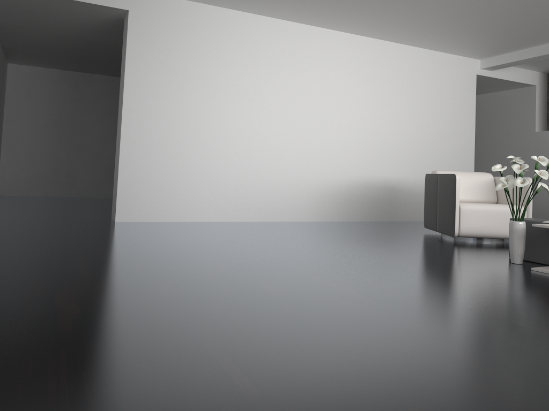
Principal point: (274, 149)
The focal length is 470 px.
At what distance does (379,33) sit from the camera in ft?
20.5

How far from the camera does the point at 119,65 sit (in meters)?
7.84

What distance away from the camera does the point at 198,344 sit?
156 cm

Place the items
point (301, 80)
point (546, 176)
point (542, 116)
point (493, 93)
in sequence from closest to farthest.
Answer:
1. point (546, 176)
2. point (301, 80)
3. point (542, 116)
4. point (493, 93)

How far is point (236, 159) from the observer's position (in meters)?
5.55

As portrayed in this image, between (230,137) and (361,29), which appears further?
(361,29)

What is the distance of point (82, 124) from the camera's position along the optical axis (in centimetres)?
855

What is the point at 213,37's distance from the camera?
5.47 metres

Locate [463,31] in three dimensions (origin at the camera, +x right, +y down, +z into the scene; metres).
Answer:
(2.40, -1.50, 6.00)

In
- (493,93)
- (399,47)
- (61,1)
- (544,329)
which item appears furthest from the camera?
(493,93)

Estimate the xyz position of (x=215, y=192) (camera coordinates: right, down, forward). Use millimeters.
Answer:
(-681, 500, 5427)

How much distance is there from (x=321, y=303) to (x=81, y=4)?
4.22 m

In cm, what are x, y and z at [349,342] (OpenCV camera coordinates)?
(26, 68, 165)

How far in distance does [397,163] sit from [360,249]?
3.02 meters

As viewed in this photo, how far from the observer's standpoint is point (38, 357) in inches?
55.2

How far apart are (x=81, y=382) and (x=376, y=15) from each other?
514cm

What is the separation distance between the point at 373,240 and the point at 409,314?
7.91 ft

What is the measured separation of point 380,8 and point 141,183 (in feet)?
10.8

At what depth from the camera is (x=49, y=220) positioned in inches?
188

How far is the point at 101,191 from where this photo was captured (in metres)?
8.66

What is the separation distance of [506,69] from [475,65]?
710 millimetres

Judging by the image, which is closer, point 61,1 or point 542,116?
point 61,1

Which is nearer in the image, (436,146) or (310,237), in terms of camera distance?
(310,237)
